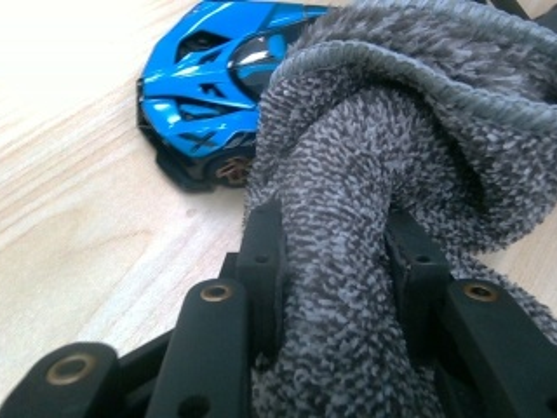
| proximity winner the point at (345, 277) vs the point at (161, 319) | the point at (345, 277) |
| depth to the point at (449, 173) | 8.5 cm |
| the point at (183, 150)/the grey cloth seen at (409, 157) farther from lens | the point at (183, 150) |
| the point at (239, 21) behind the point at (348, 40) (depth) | 5.5 cm |
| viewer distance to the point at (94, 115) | 14.0 cm |
